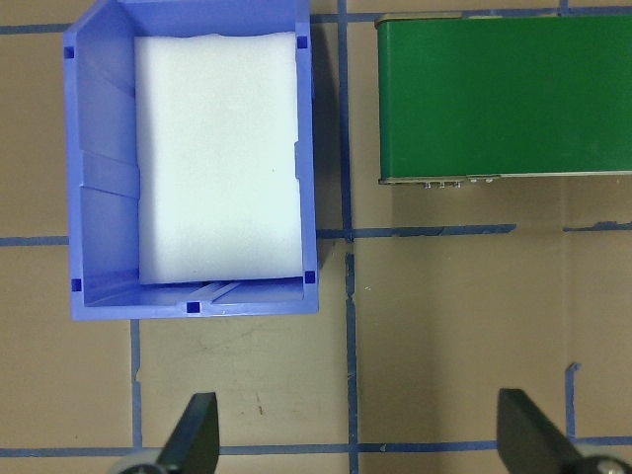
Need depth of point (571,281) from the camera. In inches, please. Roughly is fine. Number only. 20
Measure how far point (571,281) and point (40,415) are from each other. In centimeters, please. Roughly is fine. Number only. 61
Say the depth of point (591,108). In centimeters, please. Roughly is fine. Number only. 43
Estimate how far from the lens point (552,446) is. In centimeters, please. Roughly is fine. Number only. 11
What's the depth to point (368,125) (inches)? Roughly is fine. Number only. 20
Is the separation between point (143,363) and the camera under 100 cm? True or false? True.
